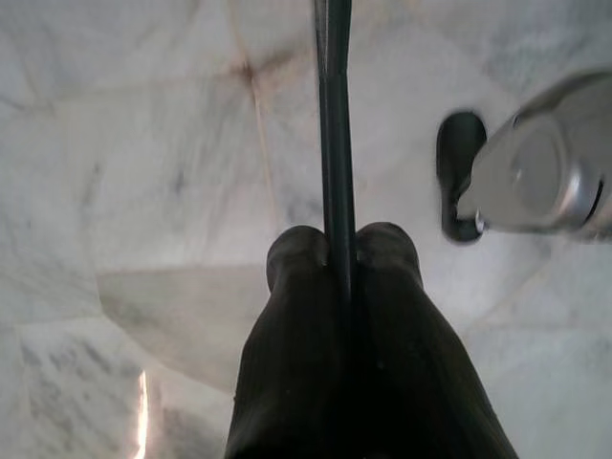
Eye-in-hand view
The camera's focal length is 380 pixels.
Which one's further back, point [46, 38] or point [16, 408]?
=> point [16, 408]
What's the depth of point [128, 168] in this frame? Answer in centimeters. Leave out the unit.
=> 65.6
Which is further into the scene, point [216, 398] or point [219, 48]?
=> point [216, 398]
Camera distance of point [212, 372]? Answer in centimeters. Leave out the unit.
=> 70.2
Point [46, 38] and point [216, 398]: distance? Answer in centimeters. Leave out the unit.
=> 68.5
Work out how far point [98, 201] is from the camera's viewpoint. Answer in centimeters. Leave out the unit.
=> 68.3
